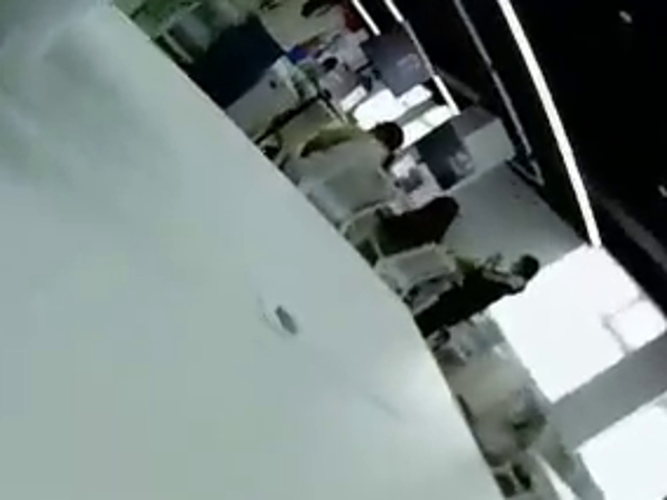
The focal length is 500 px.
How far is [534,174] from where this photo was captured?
5.79 metres

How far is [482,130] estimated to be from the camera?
5.80 meters

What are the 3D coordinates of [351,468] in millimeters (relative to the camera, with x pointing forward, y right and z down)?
(458, 13, 214)

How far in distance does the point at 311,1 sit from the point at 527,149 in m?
3.91

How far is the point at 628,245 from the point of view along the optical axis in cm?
458.3

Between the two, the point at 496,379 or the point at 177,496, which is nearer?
the point at 177,496

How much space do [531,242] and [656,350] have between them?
1900 millimetres

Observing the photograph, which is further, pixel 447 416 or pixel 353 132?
pixel 353 132

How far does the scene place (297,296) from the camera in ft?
2.15

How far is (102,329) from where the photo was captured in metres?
0.30

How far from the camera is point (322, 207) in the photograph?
106.25 inches

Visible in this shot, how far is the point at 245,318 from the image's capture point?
488 mm

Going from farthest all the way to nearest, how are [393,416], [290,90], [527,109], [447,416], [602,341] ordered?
[527,109] → [602,341] → [290,90] → [447,416] → [393,416]

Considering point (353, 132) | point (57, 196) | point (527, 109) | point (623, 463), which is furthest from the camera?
point (527, 109)

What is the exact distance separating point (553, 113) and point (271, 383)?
419.4 cm

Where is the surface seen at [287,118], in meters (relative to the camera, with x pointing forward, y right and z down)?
(3.406, -0.343, -0.930)

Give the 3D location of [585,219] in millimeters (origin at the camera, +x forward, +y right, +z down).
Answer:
(4699, 2561, -423)

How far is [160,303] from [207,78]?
97.16 inches

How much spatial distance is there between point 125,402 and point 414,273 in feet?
9.25

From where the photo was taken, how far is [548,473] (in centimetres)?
207.1

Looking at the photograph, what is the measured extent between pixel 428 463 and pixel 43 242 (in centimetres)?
59.3

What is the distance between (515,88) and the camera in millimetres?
4955

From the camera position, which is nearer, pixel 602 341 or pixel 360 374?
pixel 360 374
